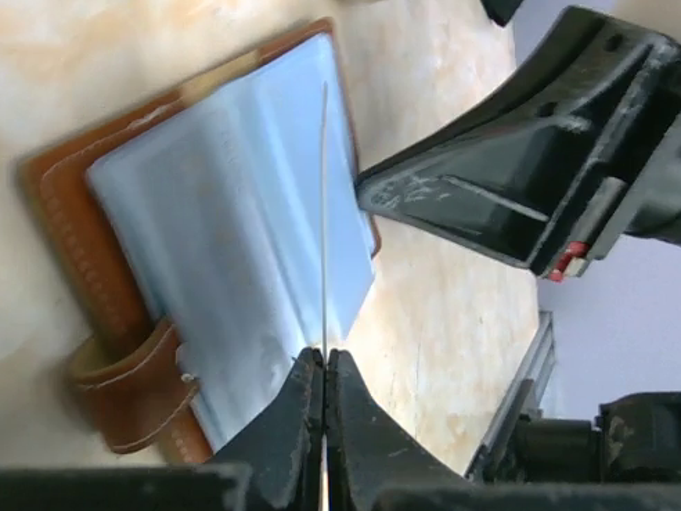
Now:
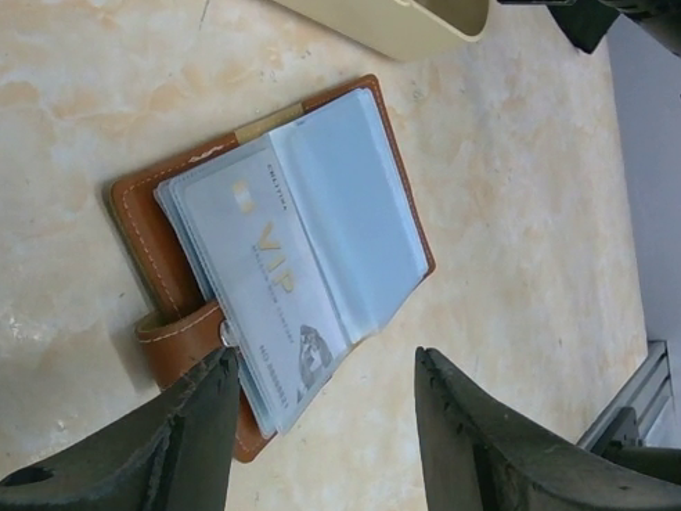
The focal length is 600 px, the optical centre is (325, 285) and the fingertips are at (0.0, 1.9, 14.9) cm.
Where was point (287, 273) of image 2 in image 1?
[245, 271]
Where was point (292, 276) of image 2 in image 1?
[251, 273]
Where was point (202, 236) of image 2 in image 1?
[149, 233]
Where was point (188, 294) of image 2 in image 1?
[137, 309]
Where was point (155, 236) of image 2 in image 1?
[91, 234]
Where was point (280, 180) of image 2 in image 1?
[235, 151]
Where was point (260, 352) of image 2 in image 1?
[220, 377]
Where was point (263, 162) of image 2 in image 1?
[216, 128]
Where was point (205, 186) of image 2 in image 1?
[151, 162]
